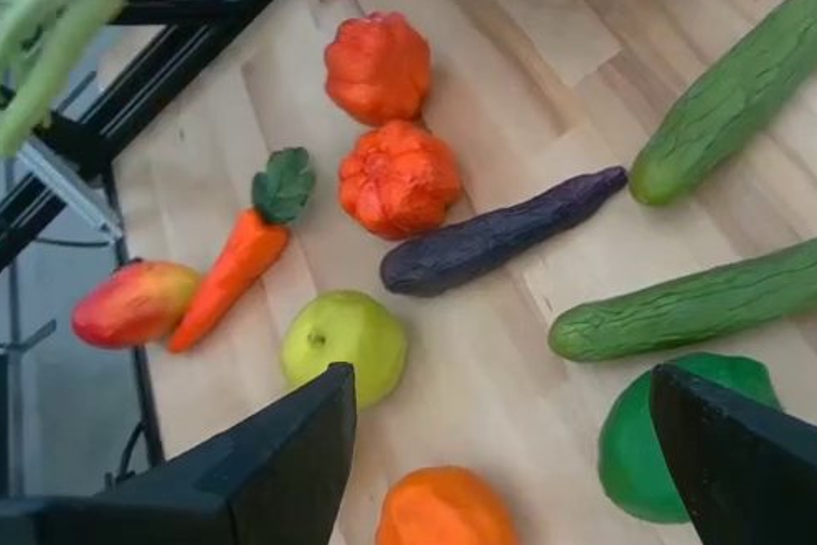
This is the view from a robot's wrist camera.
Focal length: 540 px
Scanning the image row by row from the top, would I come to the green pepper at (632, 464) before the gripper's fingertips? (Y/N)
N
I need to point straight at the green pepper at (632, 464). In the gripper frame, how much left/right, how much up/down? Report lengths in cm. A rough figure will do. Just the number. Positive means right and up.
(7, -10)
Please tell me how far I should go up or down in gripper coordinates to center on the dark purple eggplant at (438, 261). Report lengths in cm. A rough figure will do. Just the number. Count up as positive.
-4
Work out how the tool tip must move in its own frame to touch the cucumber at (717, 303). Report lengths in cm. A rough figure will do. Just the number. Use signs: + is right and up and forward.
(11, -4, 14)
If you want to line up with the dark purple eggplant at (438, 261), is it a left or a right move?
left
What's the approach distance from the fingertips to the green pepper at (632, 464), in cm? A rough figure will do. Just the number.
10
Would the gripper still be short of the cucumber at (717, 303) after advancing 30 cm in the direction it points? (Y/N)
N
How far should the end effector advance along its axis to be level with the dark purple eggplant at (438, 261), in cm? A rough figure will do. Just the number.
23
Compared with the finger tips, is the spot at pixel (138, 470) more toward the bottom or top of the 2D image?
bottom
